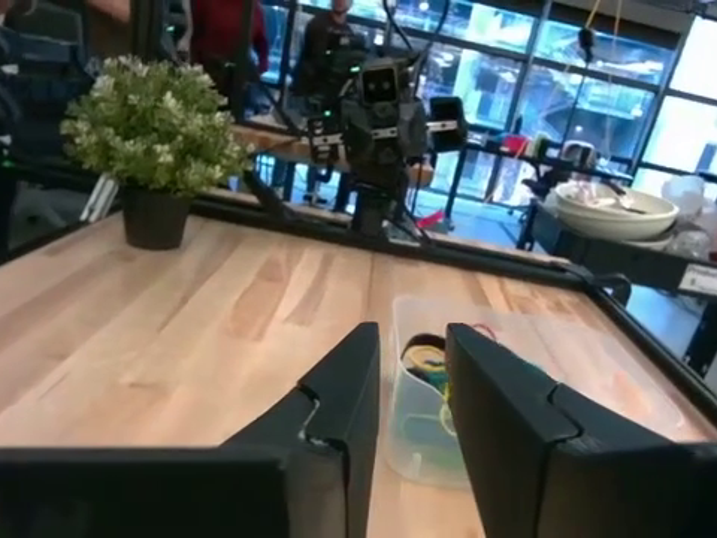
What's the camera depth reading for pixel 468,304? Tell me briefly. I'd say 0.64 m.
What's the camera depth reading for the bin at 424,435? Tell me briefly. I'd say 0.34 m.
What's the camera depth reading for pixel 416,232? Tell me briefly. I'd say 0.79 m.
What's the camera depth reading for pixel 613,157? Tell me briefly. I'd say 4.42 m.
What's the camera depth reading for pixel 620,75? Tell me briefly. I'd say 4.22 m.
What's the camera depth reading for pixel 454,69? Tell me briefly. I'd say 4.35 m.
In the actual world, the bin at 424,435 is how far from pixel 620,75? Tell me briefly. Looks like 4.87 m.
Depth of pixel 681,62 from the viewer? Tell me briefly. 4.17 m.
